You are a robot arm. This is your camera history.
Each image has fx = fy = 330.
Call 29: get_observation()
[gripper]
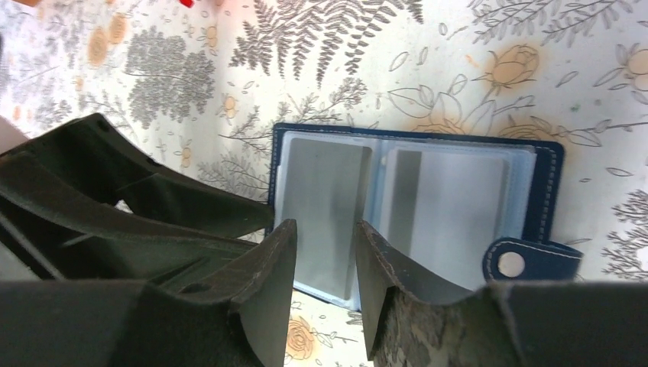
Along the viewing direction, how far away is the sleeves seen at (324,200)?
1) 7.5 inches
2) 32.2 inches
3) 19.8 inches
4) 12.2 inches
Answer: 1
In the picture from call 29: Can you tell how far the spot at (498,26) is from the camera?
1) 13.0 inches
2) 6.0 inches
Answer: 2
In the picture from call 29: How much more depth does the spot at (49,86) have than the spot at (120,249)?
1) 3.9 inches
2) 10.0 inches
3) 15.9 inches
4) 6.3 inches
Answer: 2
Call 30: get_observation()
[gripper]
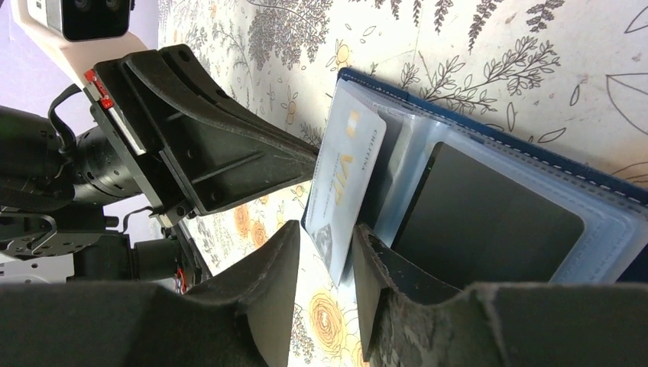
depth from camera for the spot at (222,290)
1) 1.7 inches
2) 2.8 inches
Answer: 2
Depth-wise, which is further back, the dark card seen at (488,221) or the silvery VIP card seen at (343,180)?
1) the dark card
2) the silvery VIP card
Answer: 2
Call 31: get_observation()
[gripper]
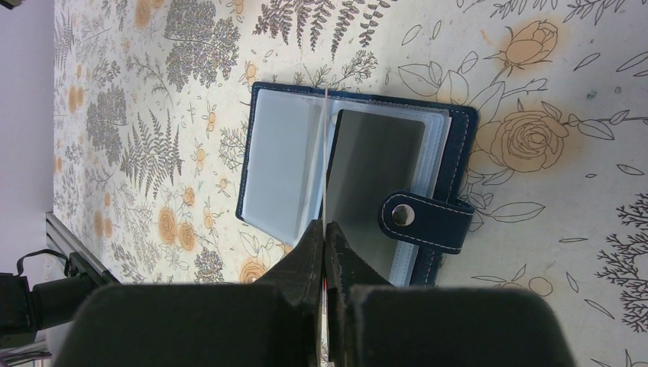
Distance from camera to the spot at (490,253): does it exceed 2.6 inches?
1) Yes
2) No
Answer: 1
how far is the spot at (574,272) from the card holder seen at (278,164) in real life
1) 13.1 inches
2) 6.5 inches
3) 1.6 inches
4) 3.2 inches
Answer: 2
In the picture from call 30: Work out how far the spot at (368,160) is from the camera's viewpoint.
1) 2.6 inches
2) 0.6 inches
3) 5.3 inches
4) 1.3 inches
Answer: 3
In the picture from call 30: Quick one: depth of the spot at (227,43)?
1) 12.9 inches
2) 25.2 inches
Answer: 1
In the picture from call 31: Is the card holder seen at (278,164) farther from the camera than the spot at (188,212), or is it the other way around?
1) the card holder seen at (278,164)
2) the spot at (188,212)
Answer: 2
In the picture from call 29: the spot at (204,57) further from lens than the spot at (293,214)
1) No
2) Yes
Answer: 2
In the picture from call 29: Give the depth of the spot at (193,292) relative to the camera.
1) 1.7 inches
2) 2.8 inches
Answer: 2
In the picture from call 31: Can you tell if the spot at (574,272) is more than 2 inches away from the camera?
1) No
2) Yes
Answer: 2
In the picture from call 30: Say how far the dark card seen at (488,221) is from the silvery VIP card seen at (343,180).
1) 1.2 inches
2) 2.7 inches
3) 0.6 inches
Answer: 2
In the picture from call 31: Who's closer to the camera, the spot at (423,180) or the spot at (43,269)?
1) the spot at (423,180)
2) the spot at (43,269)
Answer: 1
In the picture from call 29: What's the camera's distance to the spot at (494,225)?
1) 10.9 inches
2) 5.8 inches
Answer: 2
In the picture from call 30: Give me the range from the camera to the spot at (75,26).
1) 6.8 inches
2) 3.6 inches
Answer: 1
